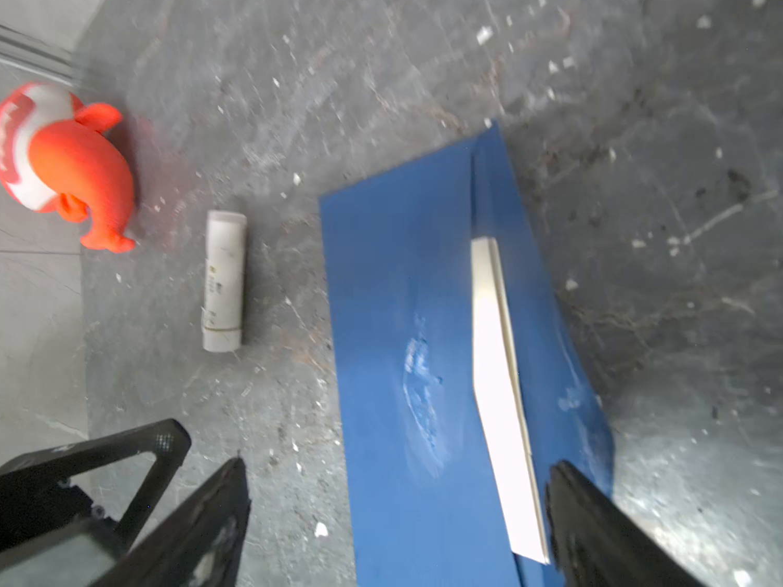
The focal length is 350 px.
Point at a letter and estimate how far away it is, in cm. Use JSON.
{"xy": [499, 395], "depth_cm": 15.9}
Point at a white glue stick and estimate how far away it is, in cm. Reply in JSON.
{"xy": [224, 282], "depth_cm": 25.4}
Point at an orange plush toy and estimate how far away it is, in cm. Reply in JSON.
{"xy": [68, 162], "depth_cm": 35.0}
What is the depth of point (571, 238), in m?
0.143
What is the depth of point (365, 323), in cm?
20.3
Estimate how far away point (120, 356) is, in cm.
42.2
